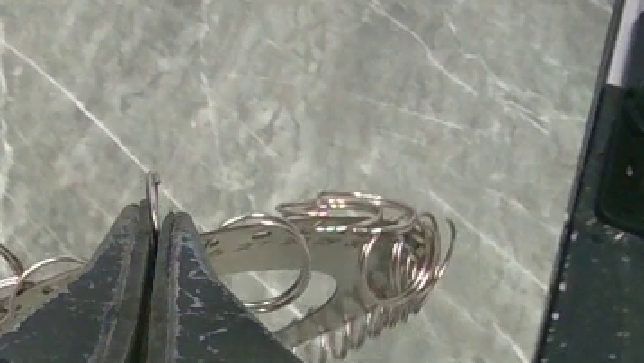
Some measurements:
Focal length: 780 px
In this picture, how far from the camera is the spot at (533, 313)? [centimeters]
50.2
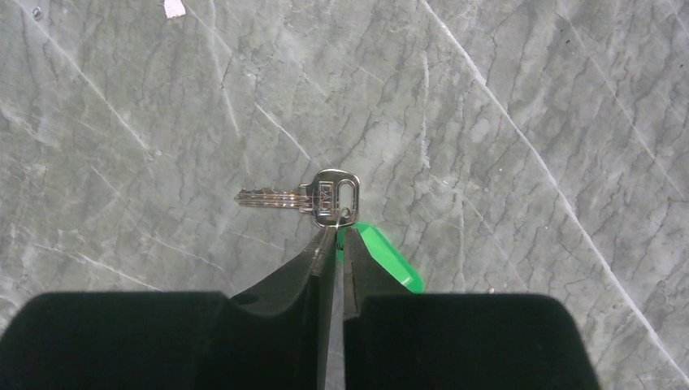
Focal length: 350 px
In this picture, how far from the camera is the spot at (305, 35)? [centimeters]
14.1
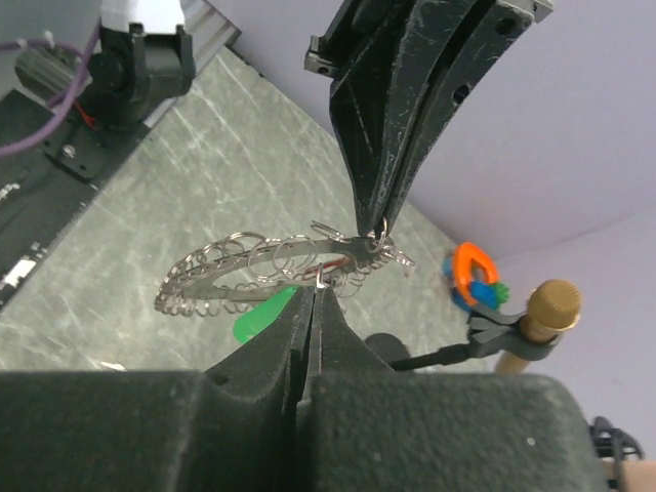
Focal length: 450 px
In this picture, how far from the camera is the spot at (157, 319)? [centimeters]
48.5
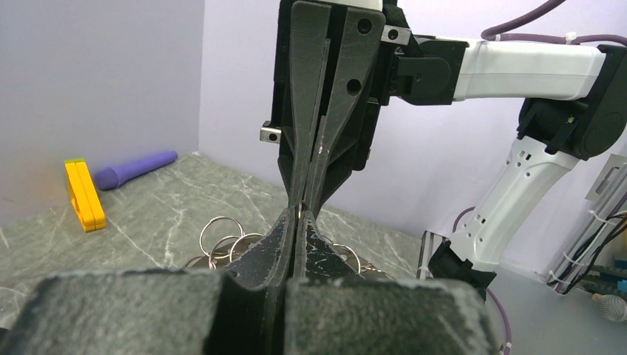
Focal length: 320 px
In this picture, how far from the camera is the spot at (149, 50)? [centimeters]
72.1
